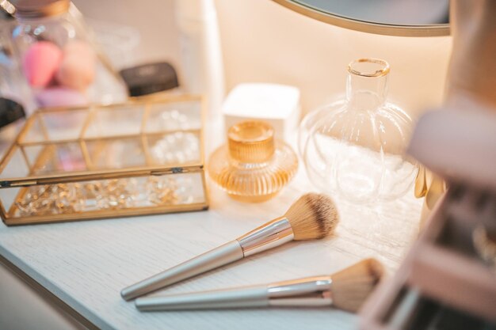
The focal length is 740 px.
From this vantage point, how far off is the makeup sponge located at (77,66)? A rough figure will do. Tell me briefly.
74 cm.
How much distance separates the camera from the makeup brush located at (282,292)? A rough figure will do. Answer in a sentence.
It's 52 cm away.
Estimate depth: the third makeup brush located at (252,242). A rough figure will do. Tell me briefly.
Roughly 56 cm from the viewpoint.
